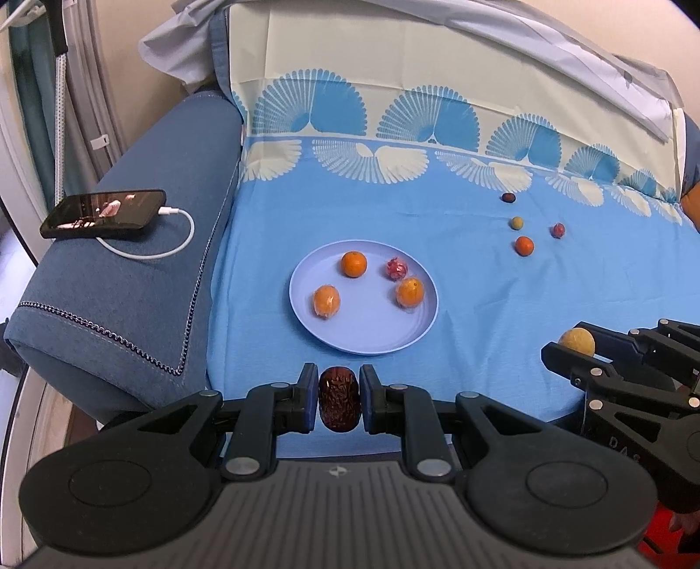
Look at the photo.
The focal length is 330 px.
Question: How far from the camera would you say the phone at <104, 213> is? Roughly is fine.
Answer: About 28 centimeters.

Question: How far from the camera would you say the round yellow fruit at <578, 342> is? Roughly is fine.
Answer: About 16 centimeters.

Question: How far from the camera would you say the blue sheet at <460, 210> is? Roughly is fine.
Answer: About 61 centimeters.

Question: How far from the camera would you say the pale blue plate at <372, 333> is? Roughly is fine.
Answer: About 41 centimeters.

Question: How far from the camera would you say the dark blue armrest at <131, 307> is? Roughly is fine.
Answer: About 26 centimeters.

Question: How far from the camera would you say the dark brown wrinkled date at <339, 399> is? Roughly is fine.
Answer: About 13 centimeters.

